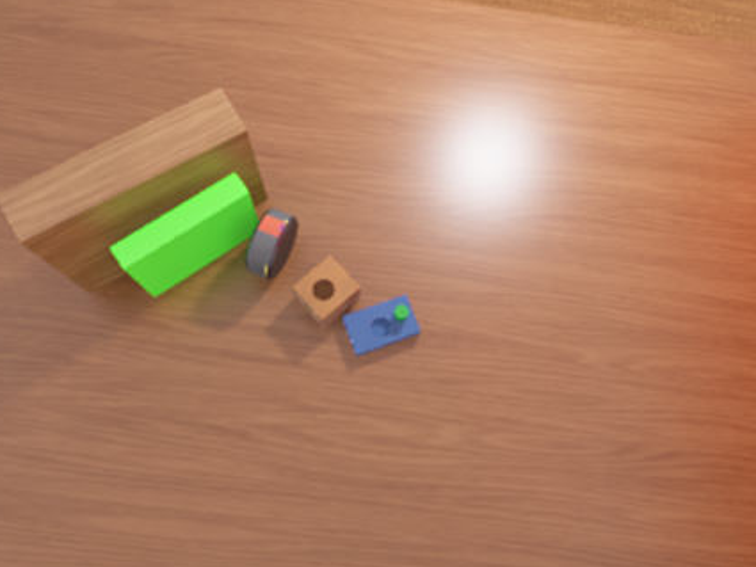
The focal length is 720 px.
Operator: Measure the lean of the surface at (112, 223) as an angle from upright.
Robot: 0 degrees
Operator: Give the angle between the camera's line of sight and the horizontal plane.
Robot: 74 degrees
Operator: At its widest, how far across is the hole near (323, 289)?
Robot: 2.8 centimeters
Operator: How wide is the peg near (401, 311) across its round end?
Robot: 1.7 centimeters
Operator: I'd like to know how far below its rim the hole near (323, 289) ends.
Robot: 1.9 centimeters
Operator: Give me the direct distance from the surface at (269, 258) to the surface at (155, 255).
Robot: 12.6 centimeters
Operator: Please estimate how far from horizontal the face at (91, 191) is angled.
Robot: 0 degrees
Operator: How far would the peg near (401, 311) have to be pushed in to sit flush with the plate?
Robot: 1.8 centimeters
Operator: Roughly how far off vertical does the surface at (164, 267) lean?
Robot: 0 degrees
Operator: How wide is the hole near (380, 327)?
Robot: 2.6 centimeters
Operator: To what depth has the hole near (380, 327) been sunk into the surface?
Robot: 0.8 centimeters
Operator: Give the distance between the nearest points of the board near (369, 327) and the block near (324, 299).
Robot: 0.8 centimeters
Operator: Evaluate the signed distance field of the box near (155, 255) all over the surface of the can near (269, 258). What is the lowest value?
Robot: 1.3 centimeters
